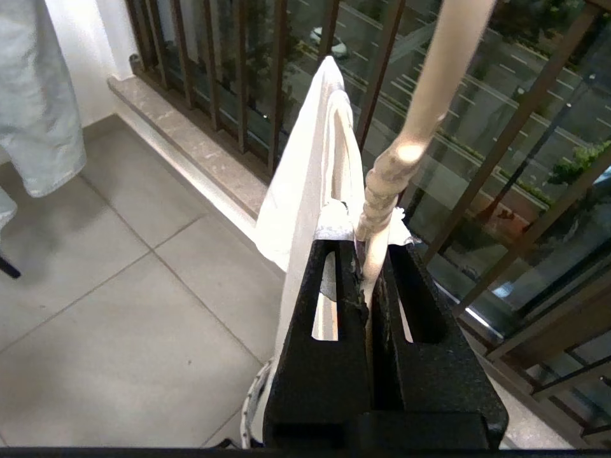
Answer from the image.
From the lens, the tiled floor at <73, 285> is about 1.36 m away.
The distance from the camera to pixel <494, 366> is 0.92 m.
Of pixel <411, 35> and pixel <65, 333>, the camera is closer to pixel <411, 35>.
By my estimate, pixel <98, 101> is 1.56 m from the camera.
The tiled floor at <73, 285> lies at a distance from pixel <65, 333> of about 0.16 m.
